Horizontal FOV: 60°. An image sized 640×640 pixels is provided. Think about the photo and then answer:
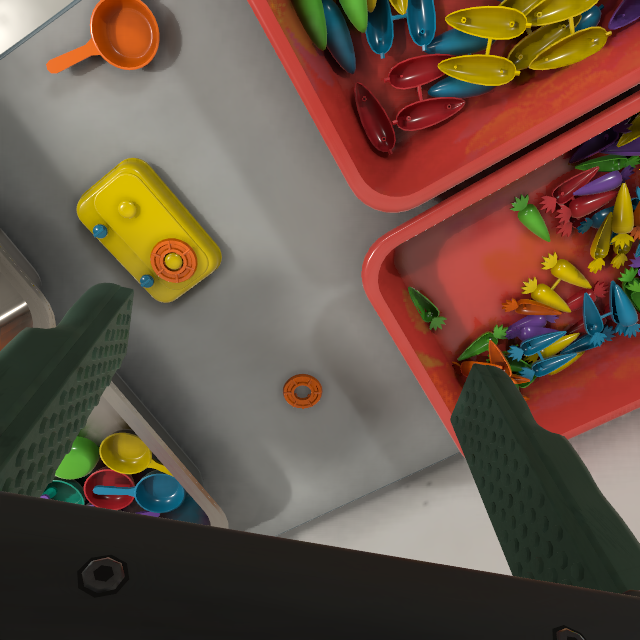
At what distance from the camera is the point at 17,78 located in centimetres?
34.3

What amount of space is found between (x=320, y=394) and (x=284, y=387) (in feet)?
0.096

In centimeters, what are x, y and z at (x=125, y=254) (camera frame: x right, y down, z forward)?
(-13.2, -4.4, 37.6)

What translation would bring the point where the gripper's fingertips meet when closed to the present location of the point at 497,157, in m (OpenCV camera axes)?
(0.106, -0.103, 0.164)

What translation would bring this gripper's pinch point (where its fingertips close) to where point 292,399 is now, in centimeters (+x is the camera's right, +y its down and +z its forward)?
(-1.7, 5.3, 29.3)

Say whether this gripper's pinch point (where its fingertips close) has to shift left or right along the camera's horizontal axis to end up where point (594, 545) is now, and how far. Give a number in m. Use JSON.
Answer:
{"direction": "right", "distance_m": 0.052}

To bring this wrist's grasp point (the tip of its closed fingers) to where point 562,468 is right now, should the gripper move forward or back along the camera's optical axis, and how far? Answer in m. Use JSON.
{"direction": "back", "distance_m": 0.037}

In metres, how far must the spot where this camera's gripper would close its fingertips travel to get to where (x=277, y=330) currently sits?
0.270

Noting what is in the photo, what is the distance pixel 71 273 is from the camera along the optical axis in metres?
0.398

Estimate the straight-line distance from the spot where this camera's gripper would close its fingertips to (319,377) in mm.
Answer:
290

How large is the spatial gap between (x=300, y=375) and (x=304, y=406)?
29 mm

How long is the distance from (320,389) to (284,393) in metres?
0.029

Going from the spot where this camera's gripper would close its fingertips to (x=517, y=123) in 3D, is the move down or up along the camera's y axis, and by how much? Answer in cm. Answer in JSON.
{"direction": "up", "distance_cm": 12.3}

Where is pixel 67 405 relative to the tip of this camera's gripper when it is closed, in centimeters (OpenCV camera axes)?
(-4.3, 0.6, -4.7)

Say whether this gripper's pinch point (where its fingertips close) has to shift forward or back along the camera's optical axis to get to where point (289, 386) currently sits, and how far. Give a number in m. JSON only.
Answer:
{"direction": "forward", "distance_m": 0.288}

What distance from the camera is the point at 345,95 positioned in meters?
0.346

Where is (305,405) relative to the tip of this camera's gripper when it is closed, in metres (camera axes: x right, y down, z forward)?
(-0.007, 0.058, 0.295)

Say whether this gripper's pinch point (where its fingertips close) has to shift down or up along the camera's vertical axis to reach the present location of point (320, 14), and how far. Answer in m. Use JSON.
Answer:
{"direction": "up", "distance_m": 0.183}

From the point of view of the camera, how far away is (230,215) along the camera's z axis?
383mm

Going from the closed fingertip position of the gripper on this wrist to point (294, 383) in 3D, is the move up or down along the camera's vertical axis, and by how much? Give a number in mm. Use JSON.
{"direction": "down", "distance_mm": 40}
